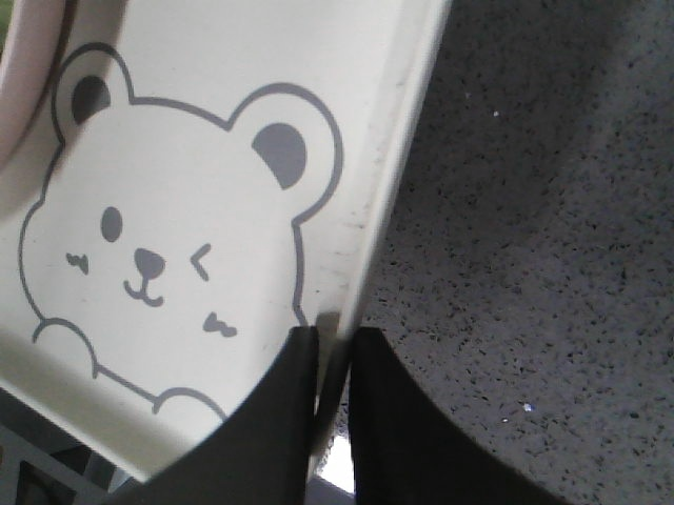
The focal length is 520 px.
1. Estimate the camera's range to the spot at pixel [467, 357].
0.224 metres
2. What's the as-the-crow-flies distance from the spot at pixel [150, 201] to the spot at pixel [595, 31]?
0.202 metres
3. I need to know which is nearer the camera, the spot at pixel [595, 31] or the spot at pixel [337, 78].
The spot at pixel [337, 78]
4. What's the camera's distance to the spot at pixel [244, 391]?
0.132 metres
